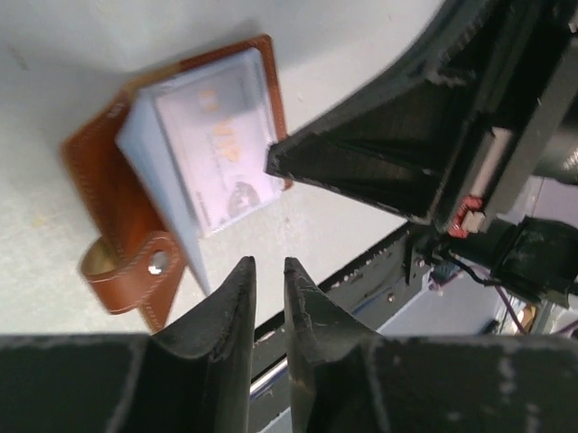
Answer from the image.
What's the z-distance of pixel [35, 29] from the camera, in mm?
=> Roughly 154 millimeters
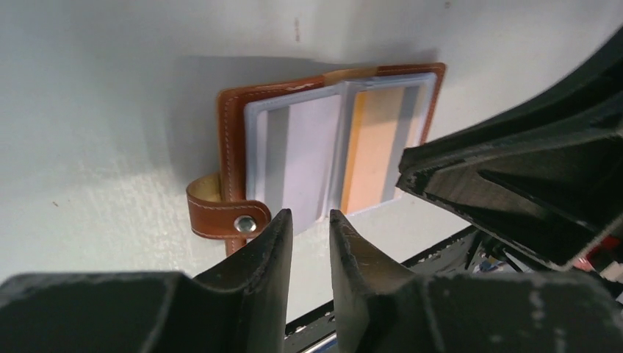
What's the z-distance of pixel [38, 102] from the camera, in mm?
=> Roughly 109 millimeters
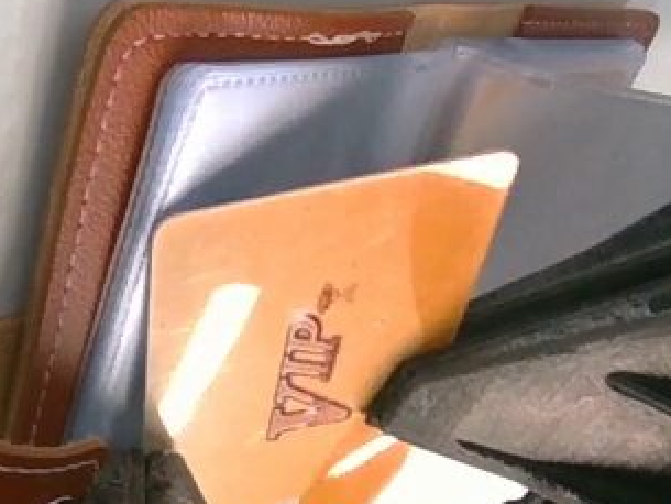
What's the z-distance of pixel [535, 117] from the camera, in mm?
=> Roughly 191 millimeters
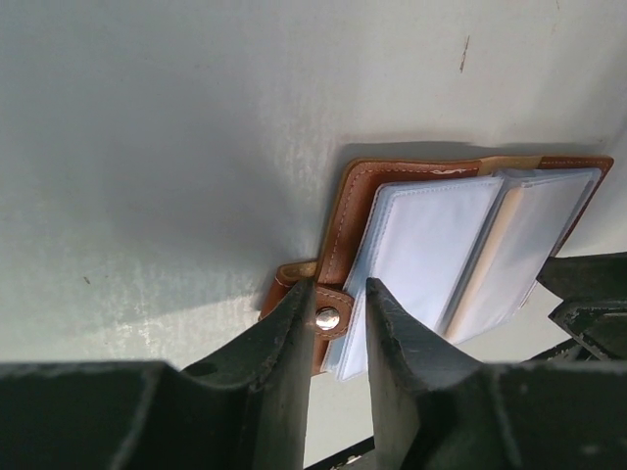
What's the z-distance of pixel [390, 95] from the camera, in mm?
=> Roughly 125 millimeters
